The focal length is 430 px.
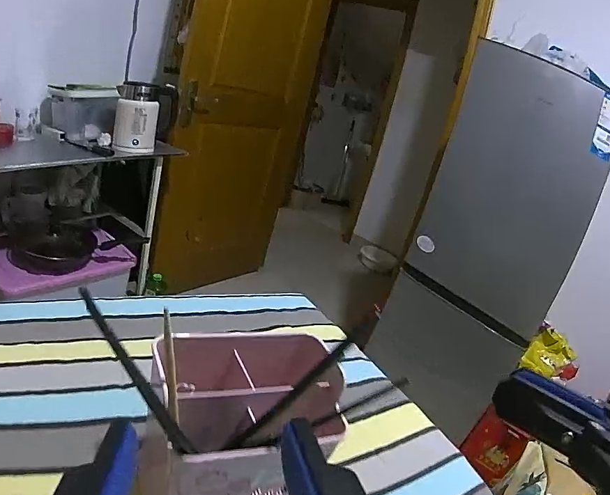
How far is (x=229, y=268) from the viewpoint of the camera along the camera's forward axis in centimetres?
223.7

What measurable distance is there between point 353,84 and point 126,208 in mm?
3117

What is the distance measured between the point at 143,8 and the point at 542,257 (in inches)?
68.44

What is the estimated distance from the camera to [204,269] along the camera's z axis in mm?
2047

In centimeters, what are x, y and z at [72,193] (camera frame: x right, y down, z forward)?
(-86.6, -23.3, 146.0)

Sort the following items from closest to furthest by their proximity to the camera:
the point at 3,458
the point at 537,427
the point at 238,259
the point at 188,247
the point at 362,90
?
the point at 537,427 < the point at 3,458 < the point at 188,247 < the point at 238,259 < the point at 362,90

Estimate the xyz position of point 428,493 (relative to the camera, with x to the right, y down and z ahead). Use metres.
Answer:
(0.150, 0.259, 0.404)

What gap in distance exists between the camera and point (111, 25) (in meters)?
1.47

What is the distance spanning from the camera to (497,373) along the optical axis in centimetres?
121.9

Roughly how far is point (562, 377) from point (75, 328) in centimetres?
152.8

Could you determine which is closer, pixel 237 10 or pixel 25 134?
pixel 25 134

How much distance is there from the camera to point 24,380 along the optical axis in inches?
14.49

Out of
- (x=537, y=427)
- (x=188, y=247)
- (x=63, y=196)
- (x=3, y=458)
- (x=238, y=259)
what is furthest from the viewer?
(x=238, y=259)

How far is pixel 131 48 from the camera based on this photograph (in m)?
1.59

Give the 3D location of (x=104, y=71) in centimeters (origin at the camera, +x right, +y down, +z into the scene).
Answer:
(-77.3, -76.6, 153.3)

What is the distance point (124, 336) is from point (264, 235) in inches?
74.51

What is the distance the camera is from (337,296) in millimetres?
2499

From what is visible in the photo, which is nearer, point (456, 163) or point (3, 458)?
point (3, 458)

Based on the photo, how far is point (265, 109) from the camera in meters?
1.93

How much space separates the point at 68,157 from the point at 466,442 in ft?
5.49

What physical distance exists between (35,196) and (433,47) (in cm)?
271.4

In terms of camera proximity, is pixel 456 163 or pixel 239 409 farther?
pixel 456 163

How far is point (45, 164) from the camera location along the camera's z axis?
3.451 ft
